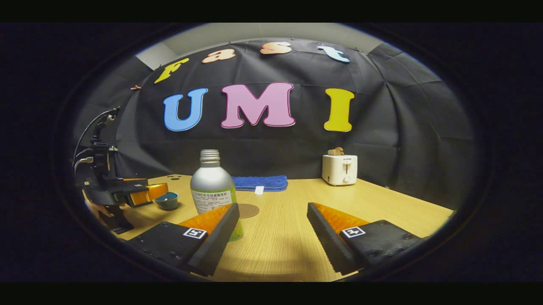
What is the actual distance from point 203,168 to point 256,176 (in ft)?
1.79

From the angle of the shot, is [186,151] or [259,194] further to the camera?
[186,151]

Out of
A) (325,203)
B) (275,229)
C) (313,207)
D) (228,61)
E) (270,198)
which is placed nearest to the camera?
(313,207)

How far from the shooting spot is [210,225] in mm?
89

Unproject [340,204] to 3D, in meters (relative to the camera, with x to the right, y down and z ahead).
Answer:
(0.190, 0.154, 0.320)

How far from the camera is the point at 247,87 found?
0.60 metres

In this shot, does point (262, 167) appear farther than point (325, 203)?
Yes

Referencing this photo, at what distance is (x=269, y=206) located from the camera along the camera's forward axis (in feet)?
1.16

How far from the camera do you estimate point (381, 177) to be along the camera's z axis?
605mm

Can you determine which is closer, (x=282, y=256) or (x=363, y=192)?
(x=282, y=256)

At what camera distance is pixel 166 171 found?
0.61m

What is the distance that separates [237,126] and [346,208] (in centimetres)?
60.3

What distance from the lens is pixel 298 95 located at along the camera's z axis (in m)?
0.60

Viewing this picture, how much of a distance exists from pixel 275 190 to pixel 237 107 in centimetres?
48.2

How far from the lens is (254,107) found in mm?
618

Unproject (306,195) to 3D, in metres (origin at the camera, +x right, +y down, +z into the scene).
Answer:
(0.115, 0.152, 0.434)

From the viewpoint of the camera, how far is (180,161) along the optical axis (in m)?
0.64

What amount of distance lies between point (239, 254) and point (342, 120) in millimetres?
726

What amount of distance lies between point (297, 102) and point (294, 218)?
0.57m

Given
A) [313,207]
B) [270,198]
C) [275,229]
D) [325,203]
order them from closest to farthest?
[313,207] < [275,229] < [325,203] < [270,198]

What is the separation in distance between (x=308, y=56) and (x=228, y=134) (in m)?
0.70

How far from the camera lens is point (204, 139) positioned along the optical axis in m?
0.65

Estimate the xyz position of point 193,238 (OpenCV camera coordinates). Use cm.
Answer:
(-5.2, 6.1, 6.0)
